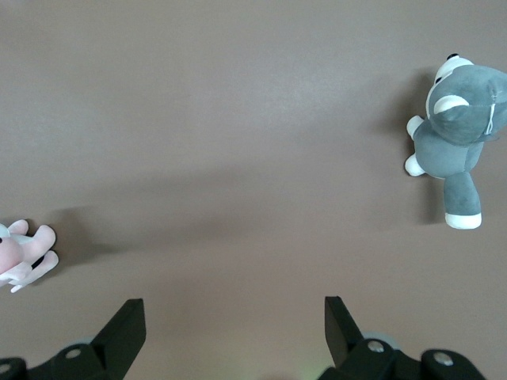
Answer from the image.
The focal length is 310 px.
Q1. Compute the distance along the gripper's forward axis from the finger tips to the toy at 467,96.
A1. 27.1 cm

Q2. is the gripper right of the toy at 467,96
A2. no

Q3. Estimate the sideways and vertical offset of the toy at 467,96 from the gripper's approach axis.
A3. 30.6 cm to the right, 15.9 cm up

